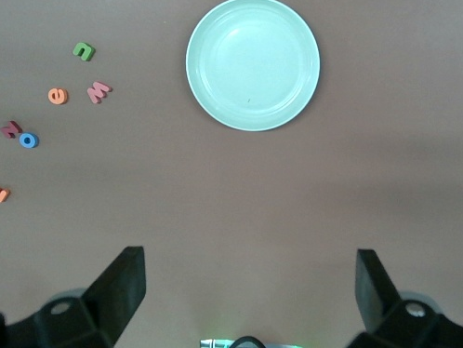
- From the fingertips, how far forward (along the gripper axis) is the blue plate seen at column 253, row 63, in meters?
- 0.406m.
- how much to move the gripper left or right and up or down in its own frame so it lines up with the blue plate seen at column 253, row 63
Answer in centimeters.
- Left: 2.3cm; up: 11.0cm.
